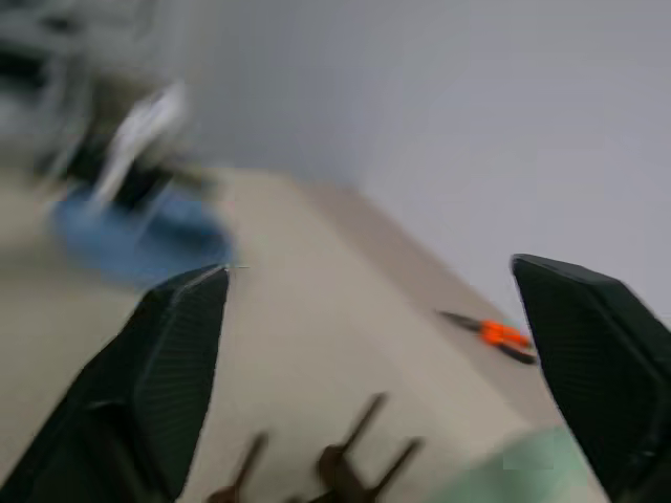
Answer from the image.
**Question:** How far is it from pixel column 348, row 449 over to pixel column 643, row 331? Give it in metres.
**Answer:** ~0.275 meters

**Question:** Give the 3D distance separating pixel column 641, row 312 and pixel column 590, row 279. Give it in metres.
**Answer:** ~0.010 meters

**Question:** Which one is farther, camera-wise: pixel column 348, row 449 or pixel column 641, row 312?
**Answer:** pixel column 348, row 449

**Question:** Estimate how far from the lens pixel column 390, row 213 is. Give it in metres.
**Answer:** ~0.828 meters

**Question:** Is distance camera to pixel column 150, row 355 smaller than 0.12 meters? Yes or no?
**Answer:** yes

**Question:** how far away is pixel column 590, row 279 from the camera in this shot
Give it in metres.
**Answer:** ~0.075 meters

